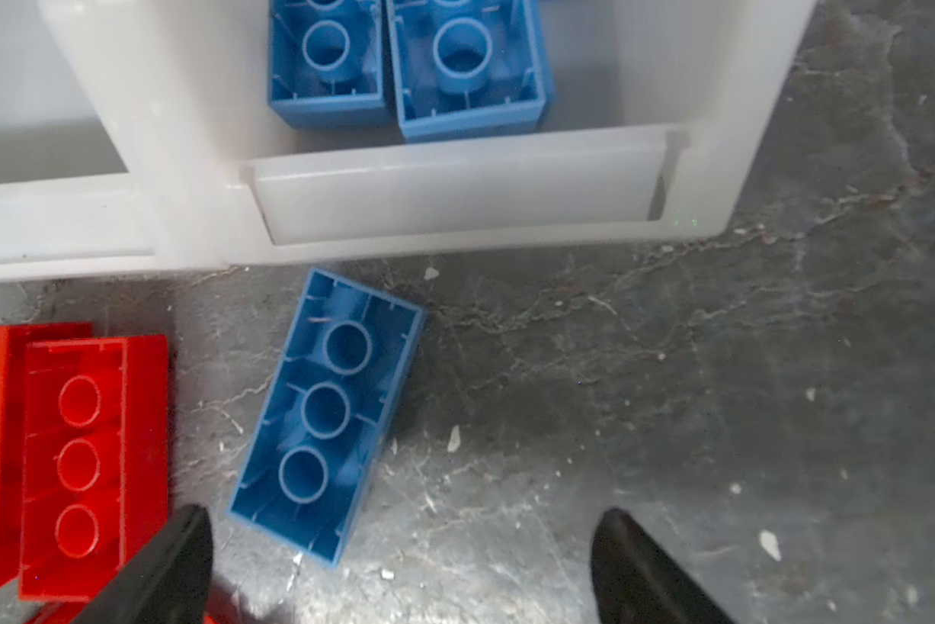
If this image loads line by line from the bottom up, which of the blue lego @ <357, 331> or the blue brick @ <326, 17> appears on screen first?
the blue lego
Which side of centre would the blue brick @ <326, 17> appear on in a copy of this photo wrongly mirrored left-to-right twice, right or left?
left
Suppose the image is mirrored across its vertical midline. Is the blue brick @ <326, 17> then left or right of centre?
right
